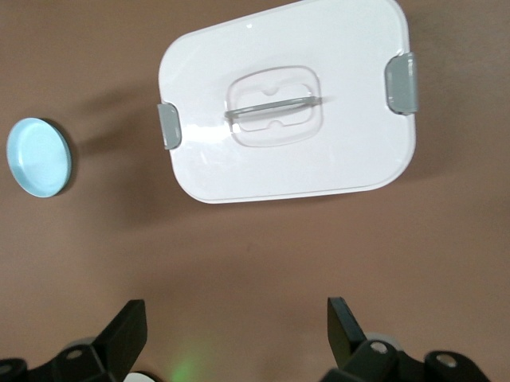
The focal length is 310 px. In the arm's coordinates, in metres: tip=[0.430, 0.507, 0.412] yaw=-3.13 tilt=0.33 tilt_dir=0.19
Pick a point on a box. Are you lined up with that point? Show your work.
Box: at (287, 103)
Spot straight below the gripper: (322, 187)
Offset right in the picture ≈ -0.023 m
Offset up in the picture ≈ 0.126 m
Picture right, in the arm's axes = (cos(yaw), sin(yaw)) = (cos(-3.13), sin(-3.13)) = (-1.000, -0.012)
Picture up, in the arm's axes = (-sin(yaw), cos(yaw)) = (0.012, -1.000)
Move = offset right * picture right + offset up * picture up = -0.023 * (-1.000, -0.012) + 0.126 * (0.012, -1.000) = (0.025, -0.126) m
New position = tip + move = (0.430, 0.507) + (0.025, -0.126) = (0.455, 0.381) m
Length of the move = sqrt(0.025^2 + (-0.126)^2) = 0.128 m
Lined up (within 0.02 m)? 0.128 >= 0.02, so no
